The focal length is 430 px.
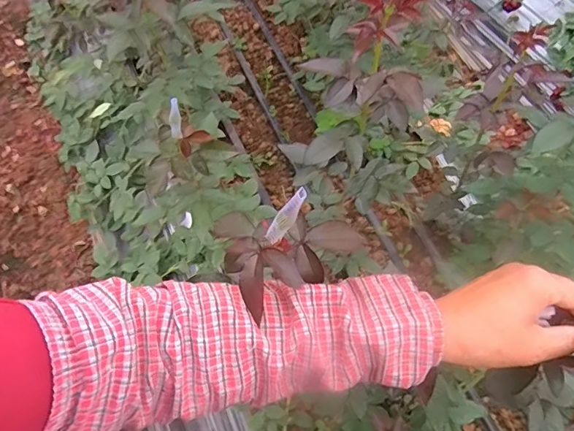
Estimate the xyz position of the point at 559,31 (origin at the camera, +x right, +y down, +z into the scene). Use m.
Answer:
(0.931, -0.629, 1.482)

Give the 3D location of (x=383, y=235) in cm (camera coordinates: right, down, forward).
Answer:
(23.5, 4.9, 105.9)

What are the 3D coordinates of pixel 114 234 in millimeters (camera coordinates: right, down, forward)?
(-470, 51, 1179)

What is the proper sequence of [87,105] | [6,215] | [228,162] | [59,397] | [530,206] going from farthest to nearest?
[6,215] > [87,105] > [228,162] > [530,206] > [59,397]

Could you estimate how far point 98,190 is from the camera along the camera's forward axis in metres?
1.144

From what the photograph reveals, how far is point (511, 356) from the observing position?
1.076 ft

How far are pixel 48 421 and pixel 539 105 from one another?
27.95 inches

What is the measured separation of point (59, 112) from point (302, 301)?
3.877 feet

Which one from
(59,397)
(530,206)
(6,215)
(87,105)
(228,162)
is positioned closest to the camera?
(59,397)

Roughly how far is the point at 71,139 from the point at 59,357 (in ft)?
3.702

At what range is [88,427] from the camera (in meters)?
0.276

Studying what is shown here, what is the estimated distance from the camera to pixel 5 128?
164.7 centimetres

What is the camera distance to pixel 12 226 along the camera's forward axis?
1470 millimetres

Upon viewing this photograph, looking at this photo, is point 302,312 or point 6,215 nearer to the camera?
point 302,312

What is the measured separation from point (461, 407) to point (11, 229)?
58.24 inches

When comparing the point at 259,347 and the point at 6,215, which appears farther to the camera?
the point at 6,215

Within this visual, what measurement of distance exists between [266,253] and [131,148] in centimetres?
93.6

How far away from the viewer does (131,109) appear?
3.610ft

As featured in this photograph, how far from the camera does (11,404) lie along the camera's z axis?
0.226 m

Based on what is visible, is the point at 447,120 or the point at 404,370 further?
the point at 447,120

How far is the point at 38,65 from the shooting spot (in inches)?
58.58

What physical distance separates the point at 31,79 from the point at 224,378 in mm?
1756

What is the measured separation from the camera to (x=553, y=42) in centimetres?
149.3
